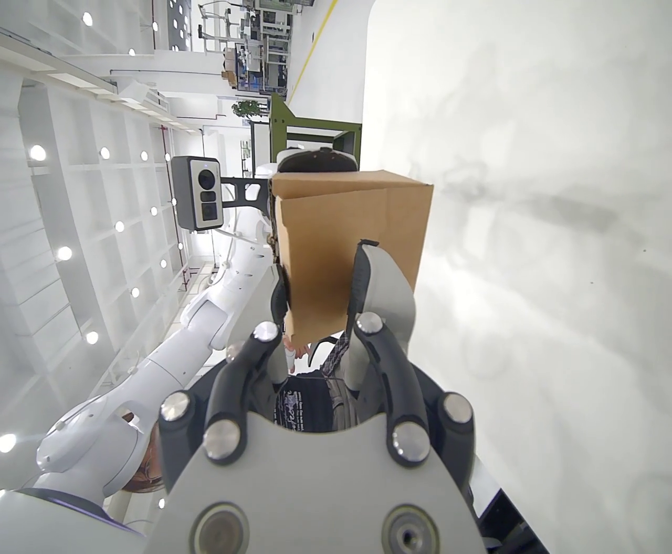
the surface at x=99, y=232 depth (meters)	4.23
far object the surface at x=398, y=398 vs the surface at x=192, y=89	surface at x=192, y=89
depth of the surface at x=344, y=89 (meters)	2.48
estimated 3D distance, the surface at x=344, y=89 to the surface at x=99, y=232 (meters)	4.61
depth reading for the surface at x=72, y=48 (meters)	3.38
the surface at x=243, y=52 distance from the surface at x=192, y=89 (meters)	1.35
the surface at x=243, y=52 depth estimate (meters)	4.83
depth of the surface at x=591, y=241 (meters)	0.16
